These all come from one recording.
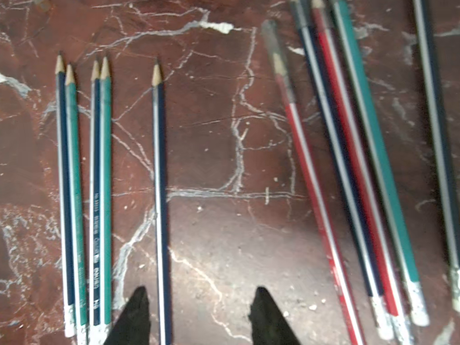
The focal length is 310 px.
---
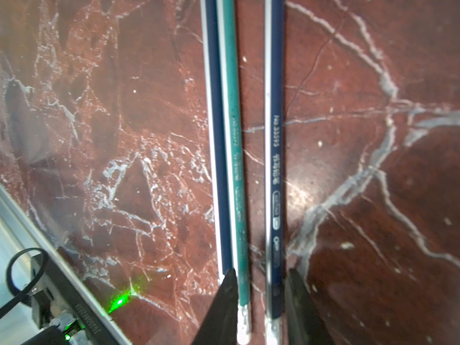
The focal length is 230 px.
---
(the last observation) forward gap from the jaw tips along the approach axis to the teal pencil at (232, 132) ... 2.8 centimeters.
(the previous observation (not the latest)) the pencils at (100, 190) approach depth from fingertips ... 10.2 centimeters.
